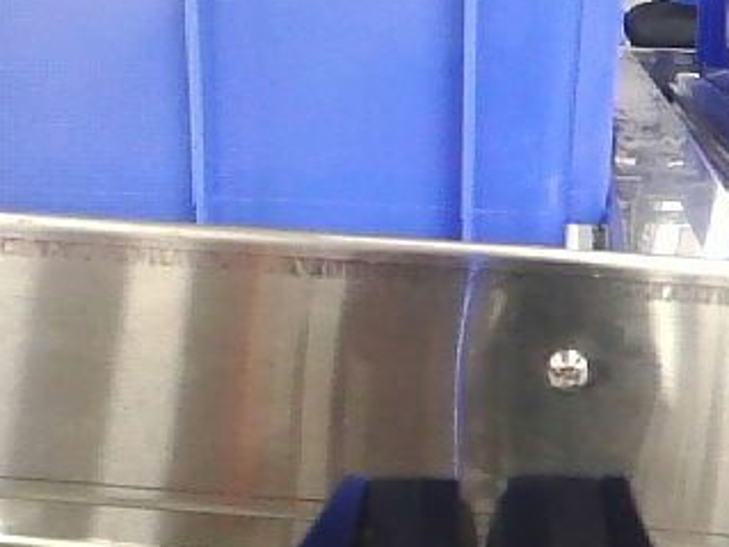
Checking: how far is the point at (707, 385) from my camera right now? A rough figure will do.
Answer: 258mm
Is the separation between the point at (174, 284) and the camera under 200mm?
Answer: No
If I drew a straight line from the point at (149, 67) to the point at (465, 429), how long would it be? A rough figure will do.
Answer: 117mm
